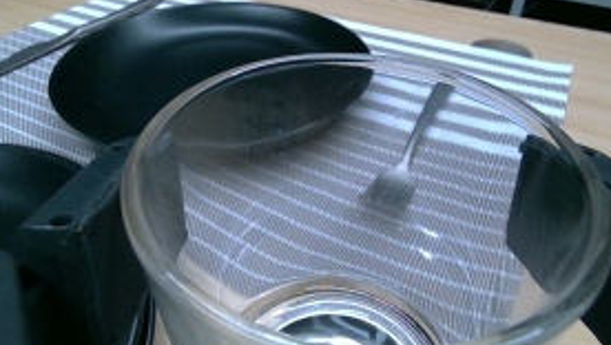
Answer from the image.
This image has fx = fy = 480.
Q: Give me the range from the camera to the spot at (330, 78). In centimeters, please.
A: ~11.7 centimeters
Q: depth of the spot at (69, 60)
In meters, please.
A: ~0.317 meters
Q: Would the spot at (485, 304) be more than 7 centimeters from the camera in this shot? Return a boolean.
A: true
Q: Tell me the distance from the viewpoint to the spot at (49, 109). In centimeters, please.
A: ~32.2 centimeters
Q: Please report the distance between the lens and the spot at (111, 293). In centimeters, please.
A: ~7.5 centimeters
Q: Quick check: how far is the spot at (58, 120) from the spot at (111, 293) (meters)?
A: ~0.275 meters
